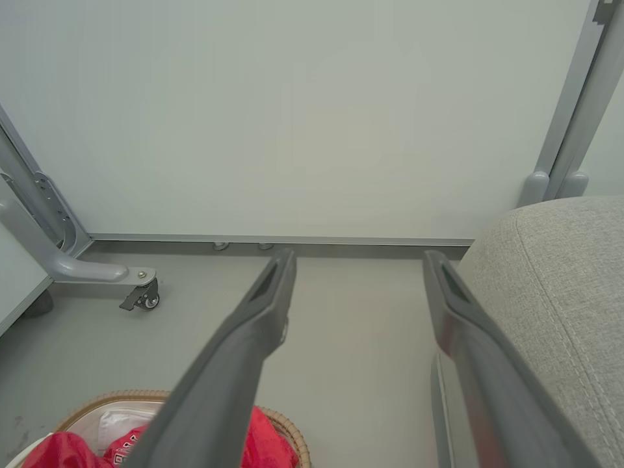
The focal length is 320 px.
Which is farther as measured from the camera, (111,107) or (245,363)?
(111,107)

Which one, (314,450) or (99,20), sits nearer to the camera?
(314,450)

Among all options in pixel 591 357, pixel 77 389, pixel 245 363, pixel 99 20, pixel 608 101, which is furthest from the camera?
pixel 77 389

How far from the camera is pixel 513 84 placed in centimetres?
44.4

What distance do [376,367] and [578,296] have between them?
1.238ft

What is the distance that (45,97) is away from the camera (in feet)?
1.910

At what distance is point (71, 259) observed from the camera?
0.677 meters

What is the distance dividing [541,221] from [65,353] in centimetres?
80.3

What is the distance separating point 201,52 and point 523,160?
0.551 m

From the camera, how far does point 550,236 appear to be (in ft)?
0.829

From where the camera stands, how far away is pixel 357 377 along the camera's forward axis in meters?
0.517

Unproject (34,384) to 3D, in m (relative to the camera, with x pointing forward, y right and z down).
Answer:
(0.590, -0.486, 0.265)

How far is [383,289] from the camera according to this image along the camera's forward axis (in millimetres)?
652

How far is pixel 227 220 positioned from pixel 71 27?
15.52 inches

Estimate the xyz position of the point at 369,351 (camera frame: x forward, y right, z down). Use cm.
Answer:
(54.9, 10.1, 20.7)

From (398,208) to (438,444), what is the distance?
1.294 feet

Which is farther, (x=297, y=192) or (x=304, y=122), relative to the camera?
(x=297, y=192)

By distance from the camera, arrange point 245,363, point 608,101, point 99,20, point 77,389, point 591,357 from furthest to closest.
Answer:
1. point 77,389
2. point 99,20
3. point 608,101
4. point 591,357
5. point 245,363

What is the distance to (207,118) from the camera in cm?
56.1

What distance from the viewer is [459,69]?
44.6cm

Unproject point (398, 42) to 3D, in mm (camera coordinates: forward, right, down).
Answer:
(440, 124, -274)

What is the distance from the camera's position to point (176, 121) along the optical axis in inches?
22.60

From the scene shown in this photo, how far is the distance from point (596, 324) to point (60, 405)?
0.739m
